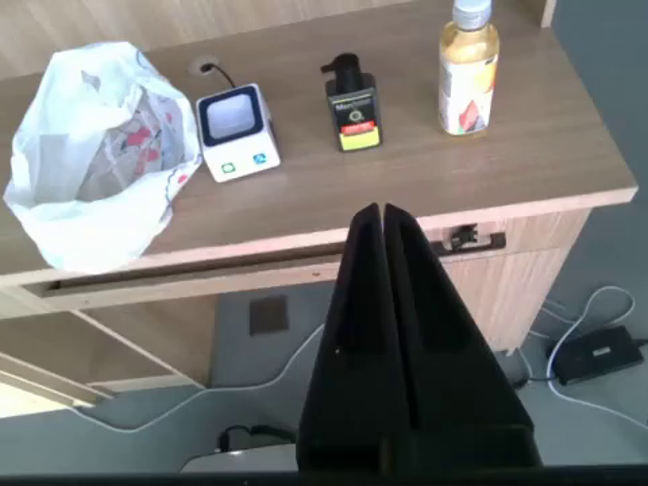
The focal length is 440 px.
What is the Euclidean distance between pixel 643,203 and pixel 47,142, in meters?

1.53 meters

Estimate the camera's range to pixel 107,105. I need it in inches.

26 inches

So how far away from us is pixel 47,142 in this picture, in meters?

0.64 meters

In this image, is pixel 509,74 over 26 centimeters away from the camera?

yep

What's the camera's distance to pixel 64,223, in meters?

0.52 meters

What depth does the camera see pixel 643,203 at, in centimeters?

130 centimeters

